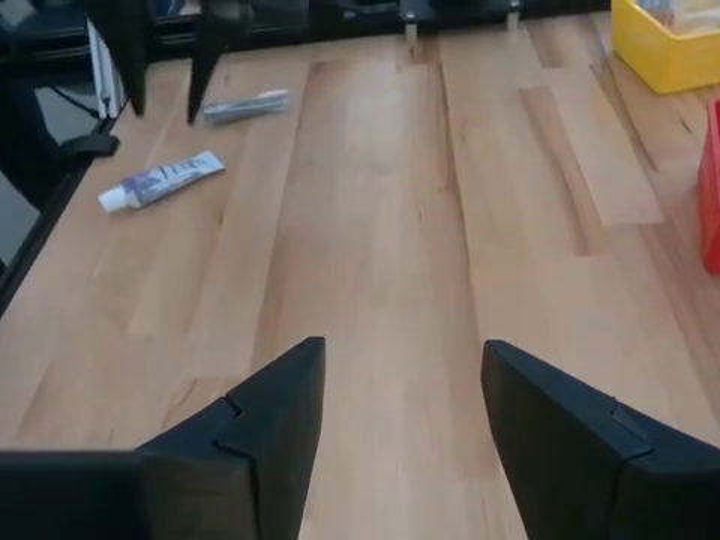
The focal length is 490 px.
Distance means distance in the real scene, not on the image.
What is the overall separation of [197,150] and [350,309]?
23.6 cm

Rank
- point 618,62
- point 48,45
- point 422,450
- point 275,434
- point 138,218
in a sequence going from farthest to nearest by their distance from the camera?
point 48,45 → point 618,62 → point 138,218 → point 422,450 → point 275,434

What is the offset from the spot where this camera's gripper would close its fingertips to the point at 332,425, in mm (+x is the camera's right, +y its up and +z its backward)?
(-27, -66, -156)

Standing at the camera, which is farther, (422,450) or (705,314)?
(705,314)

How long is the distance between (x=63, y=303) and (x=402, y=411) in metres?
0.255

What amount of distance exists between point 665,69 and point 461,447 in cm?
34.6

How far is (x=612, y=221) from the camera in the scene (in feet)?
1.074

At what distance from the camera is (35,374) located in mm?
313

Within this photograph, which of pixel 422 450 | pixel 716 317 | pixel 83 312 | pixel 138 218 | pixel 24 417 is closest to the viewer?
pixel 422 450

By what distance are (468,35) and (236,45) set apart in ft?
0.849

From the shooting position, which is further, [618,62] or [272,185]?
[618,62]

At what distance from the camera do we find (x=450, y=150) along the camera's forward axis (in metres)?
0.397

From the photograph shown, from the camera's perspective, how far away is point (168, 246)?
370 millimetres

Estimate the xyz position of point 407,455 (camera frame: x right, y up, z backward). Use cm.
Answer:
(2.4, -9.5, -24.9)

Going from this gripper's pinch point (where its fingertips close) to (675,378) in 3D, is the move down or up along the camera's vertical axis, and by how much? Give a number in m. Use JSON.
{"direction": "down", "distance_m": 0.039}

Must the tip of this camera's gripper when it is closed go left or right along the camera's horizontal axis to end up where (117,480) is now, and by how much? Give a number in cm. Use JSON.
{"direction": "left", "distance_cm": 2.9}

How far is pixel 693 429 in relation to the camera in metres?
0.237

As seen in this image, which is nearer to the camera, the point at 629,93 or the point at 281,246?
the point at 281,246

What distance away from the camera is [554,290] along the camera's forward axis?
29.9 centimetres

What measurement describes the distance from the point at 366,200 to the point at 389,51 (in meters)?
0.226

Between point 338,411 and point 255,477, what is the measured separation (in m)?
0.215

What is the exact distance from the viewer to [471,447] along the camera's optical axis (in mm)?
247

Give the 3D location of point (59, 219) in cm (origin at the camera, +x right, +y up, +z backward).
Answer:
(-25.1, 4.2, -40.8)

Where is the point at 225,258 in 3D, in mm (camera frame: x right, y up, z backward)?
(-97, 8, -354)

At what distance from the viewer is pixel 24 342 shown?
330 mm

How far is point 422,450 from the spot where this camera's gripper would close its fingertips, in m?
0.160

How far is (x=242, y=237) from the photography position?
0.365 metres
